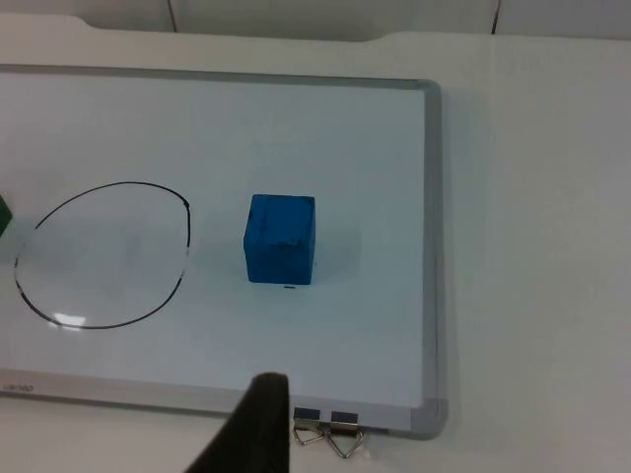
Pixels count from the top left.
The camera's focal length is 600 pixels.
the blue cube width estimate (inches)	2
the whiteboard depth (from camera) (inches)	21
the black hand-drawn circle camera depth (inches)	20
